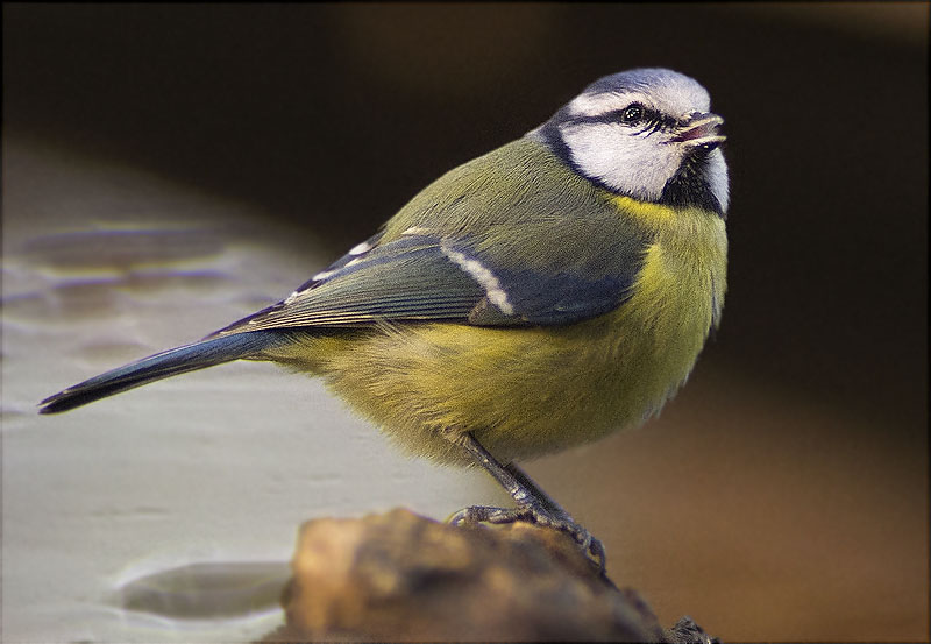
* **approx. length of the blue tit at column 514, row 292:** 0.110m.
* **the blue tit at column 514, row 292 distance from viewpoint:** 0.240m.
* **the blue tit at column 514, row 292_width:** 0.064m.
